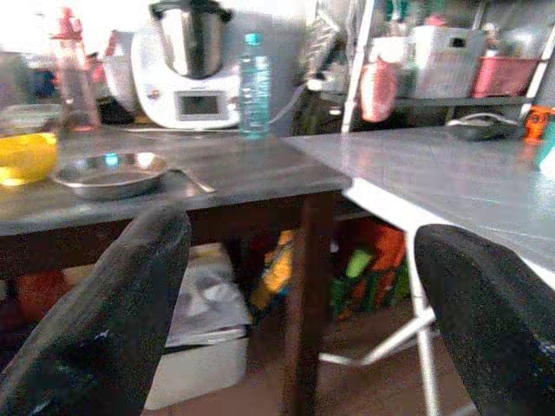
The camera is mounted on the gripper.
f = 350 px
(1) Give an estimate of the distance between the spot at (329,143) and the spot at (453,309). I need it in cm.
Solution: 79.6
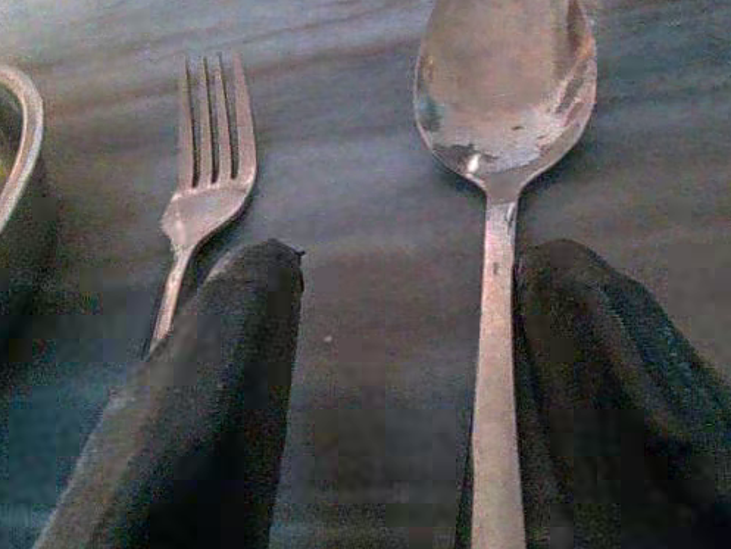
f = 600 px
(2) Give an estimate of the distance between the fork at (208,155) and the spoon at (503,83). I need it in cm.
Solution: 8.3
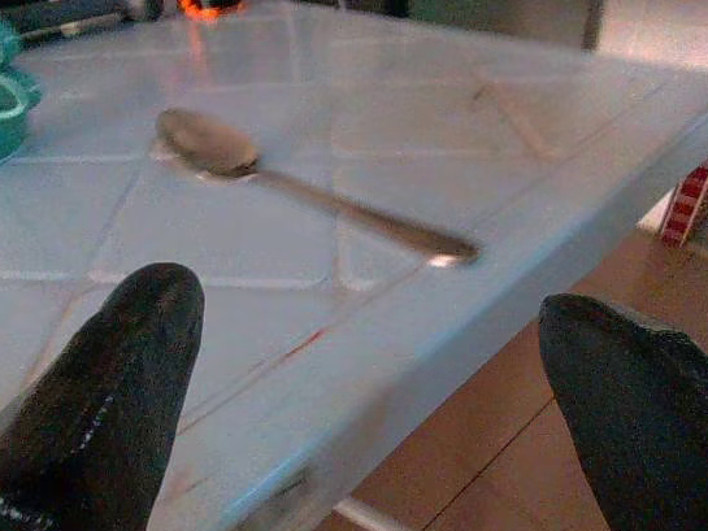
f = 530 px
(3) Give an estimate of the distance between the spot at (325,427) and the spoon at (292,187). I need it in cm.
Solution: 12.2
